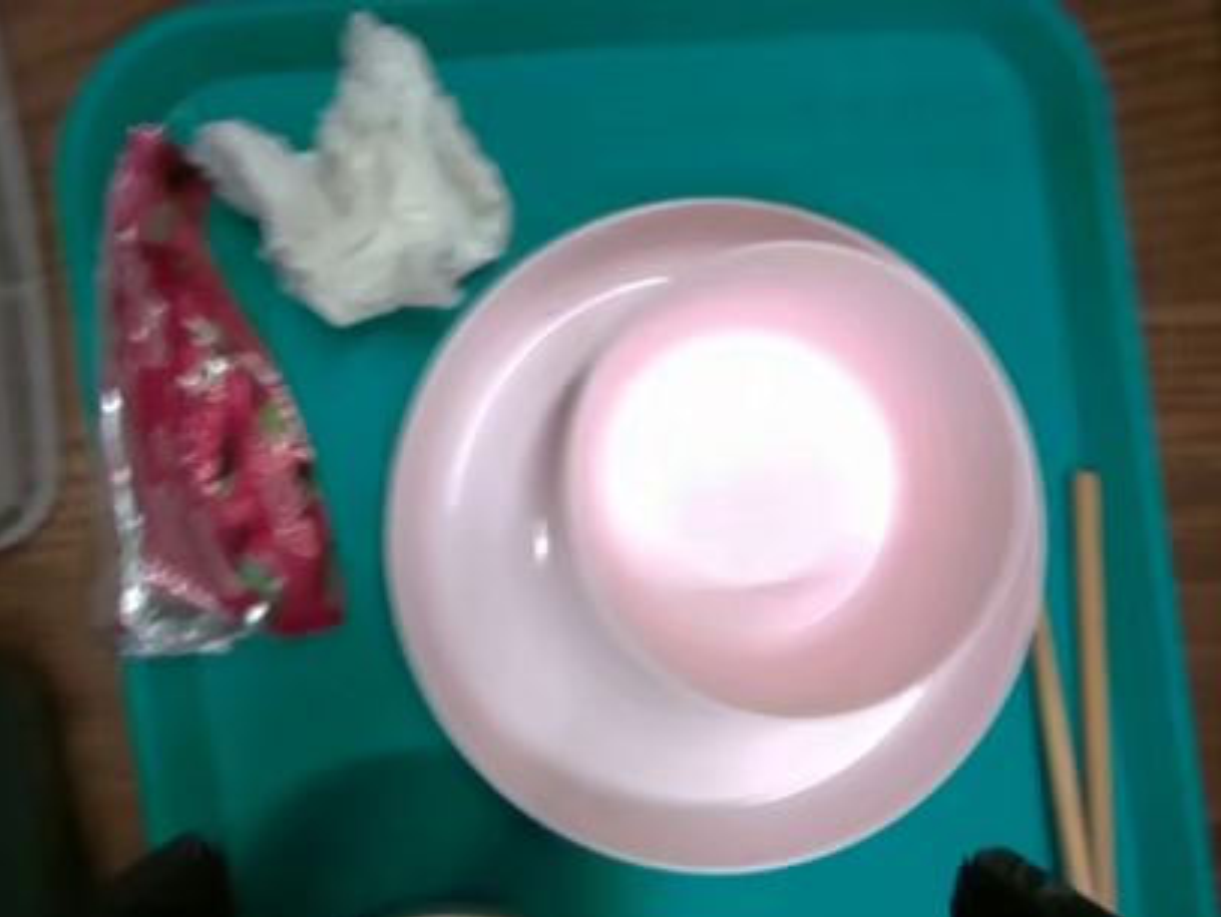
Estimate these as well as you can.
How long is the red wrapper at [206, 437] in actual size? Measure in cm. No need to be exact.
Around 13 cm
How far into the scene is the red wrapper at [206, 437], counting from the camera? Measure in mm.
Around 250 mm
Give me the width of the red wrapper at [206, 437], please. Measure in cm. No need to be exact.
Around 4 cm
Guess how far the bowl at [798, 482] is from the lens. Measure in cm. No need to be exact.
Around 29 cm
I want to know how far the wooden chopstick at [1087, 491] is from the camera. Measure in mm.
Around 303 mm
